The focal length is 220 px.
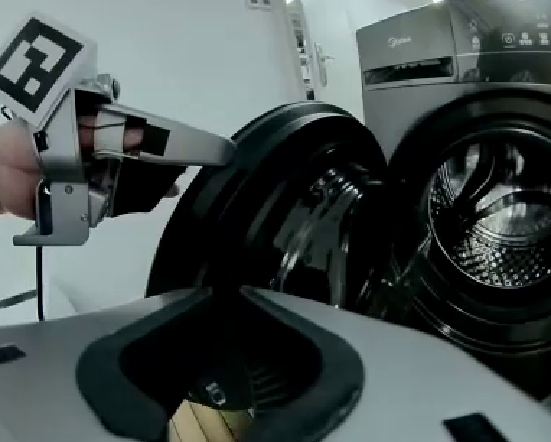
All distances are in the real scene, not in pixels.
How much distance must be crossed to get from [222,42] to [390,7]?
9.213 feet

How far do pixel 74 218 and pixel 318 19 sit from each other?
2.017 metres

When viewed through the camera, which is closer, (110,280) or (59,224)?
(59,224)

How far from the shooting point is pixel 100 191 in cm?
12.1

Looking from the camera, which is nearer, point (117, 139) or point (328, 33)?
point (117, 139)

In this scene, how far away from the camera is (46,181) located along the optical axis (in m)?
0.095

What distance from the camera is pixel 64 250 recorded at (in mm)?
850

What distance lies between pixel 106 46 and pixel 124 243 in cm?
112.2

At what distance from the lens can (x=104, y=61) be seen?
0.709 meters

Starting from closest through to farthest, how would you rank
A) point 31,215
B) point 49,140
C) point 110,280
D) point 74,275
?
point 49,140
point 31,215
point 74,275
point 110,280

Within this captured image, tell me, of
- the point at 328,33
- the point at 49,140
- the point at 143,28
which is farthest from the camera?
the point at 328,33

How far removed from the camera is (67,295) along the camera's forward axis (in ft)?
2.984

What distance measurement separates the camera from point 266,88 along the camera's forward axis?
52.64 inches

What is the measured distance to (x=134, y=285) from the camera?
1192 millimetres

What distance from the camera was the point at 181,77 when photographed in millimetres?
988

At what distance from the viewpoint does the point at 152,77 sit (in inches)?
35.20

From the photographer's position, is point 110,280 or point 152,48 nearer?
point 152,48

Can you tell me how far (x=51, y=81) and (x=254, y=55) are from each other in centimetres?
152.6

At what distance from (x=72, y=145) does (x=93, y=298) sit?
145.3 cm

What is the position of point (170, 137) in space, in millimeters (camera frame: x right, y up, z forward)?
(-71, 57, 131)

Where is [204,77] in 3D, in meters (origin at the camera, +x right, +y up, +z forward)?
(-0.399, 0.851, 1.066)

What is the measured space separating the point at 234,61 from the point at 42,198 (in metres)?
1.440

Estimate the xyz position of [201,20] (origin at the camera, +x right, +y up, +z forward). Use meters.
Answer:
(-0.393, 1.189, 0.916)
